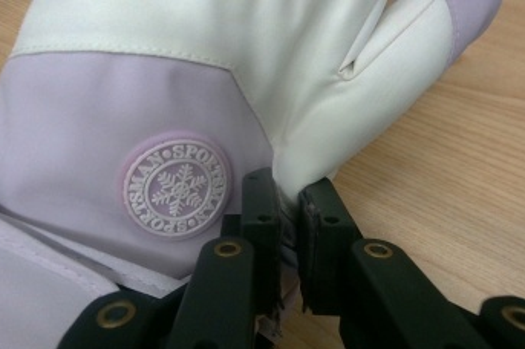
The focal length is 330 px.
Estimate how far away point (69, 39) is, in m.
0.074
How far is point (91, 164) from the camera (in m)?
0.080
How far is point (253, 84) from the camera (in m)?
0.092
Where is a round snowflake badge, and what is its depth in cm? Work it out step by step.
Position in the image: (175, 187)
Opposite edges: (124, 188), (225, 188)
Size in pixels = 225 - 124 = 101 px
Real size ≈ 2.6 cm
Distance = focal length * real size / size in pixels = 330 * 2.6 / 101 = 8.5 cm
